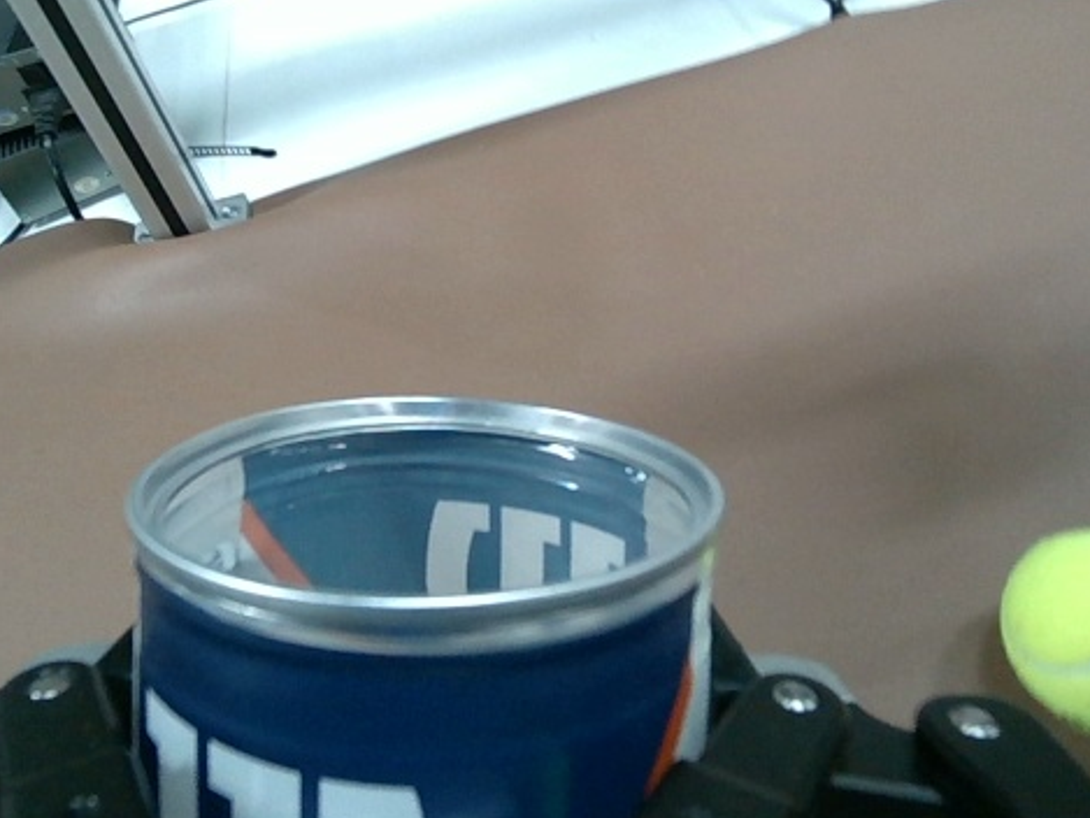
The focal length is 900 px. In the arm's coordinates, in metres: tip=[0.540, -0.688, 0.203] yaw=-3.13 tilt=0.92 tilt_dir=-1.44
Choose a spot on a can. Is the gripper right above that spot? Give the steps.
Can: pixel (424, 644)
Going straight down, the gripper lands at: (445, 621)
Error right in the image ≈ 0.017 m (as if seen from straight overhead; perspective puts the point's pixel left of the landing spot)
Error up in the image ≈ -0.041 m
Image right, in the arm's axes = (cos(yaw), sin(yaw)) = (cos(-3.13), sin(-3.13)) = (-1.000, -0.012)
Image up, in the arm's axes = (-sin(yaw), cos(yaw)) = (0.012, -1.000)
Move = error right × image right + error up × image up = 0.017 × (-1.000, -0.012) + (-0.041) × (0.012, -1.000) = (-0.017, 0.041) m
New position = tip + move = (0.540, -0.688) + (-0.017, 0.041) = (0.523, -0.647) m
Distance to move = √((-0.017)² + 0.041²) = 0.044 m
Lined up (within 0.02 m)? 0.044 ≥ 0.02, so no
